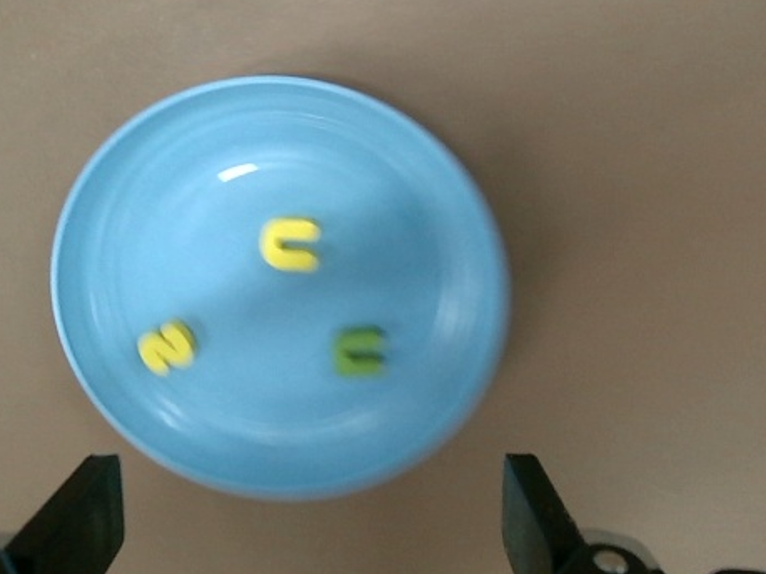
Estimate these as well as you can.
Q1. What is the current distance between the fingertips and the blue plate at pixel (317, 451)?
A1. Measured at the fingertips, my distance to the blue plate is 156 mm.

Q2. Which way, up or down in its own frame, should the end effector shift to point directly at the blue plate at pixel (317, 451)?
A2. To aim directly at the blue plate at pixel (317, 451), the end effector must shift, in its own frame, down.

